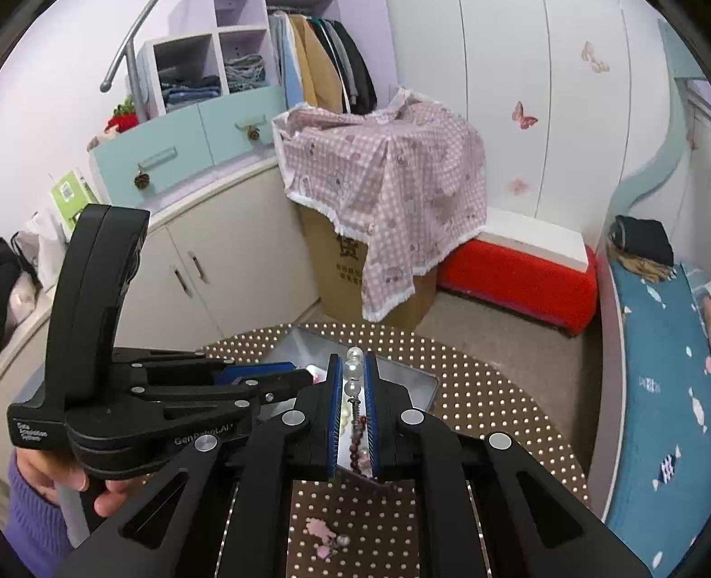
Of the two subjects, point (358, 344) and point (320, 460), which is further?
point (358, 344)

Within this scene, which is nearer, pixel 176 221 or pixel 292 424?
pixel 292 424

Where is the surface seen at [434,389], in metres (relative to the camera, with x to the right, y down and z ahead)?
(0.059, 0.074, 0.193)

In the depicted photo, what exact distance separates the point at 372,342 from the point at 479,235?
99.8cm

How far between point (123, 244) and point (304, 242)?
43.60 inches

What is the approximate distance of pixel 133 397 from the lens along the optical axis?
3.25 inches

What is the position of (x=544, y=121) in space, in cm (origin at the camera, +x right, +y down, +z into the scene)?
(84.8, -75.8, 87.9)

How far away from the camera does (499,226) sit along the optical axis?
3.688 ft

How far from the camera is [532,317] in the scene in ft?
3.90

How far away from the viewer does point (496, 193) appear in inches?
48.84

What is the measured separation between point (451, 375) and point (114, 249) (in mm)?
292

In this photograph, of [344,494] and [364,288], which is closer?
[344,494]

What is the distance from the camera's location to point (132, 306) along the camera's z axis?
0.62 meters

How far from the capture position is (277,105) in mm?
903

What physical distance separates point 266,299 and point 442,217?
753 mm

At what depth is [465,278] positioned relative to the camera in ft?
4.08

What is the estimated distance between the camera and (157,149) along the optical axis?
620 mm

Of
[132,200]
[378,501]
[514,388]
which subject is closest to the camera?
[378,501]

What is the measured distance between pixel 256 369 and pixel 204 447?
10.8cm

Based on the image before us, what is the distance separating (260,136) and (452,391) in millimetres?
1047

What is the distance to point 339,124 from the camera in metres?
0.95

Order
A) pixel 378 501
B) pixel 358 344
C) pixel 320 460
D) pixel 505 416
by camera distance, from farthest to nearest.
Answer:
pixel 358 344 → pixel 505 416 → pixel 378 501 → pixel 320 460

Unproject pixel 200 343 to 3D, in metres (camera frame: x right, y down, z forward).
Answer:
(-0.545, 0.189, 0.866)
